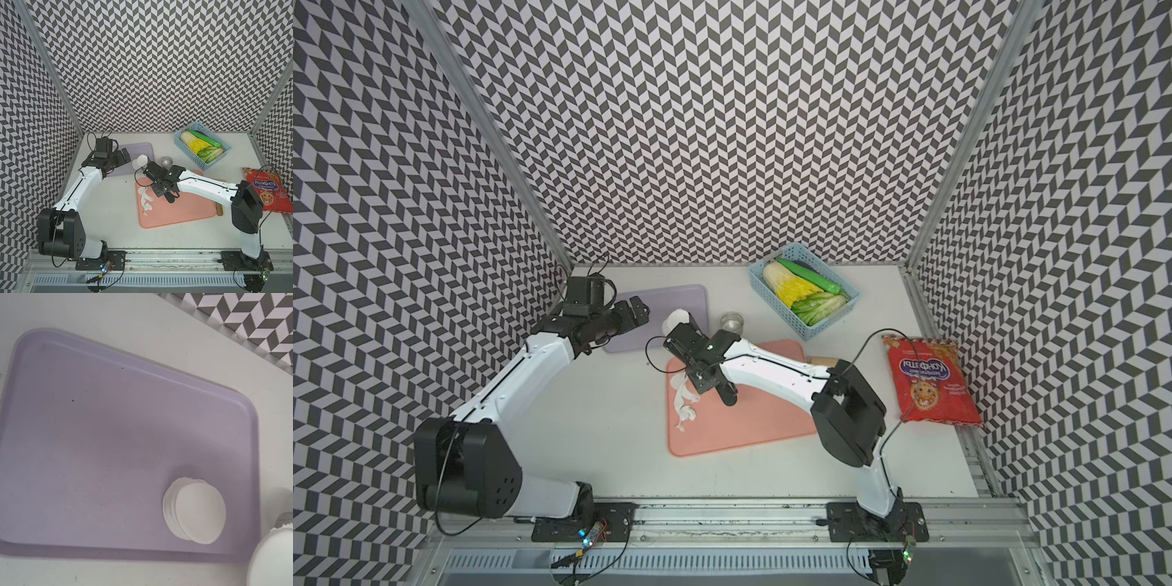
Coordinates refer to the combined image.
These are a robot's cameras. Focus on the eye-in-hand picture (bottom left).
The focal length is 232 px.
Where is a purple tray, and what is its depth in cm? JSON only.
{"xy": [99, 446], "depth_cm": 28.1}
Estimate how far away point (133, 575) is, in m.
0.26
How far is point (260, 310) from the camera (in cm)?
39.1
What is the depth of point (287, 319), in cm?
39.6
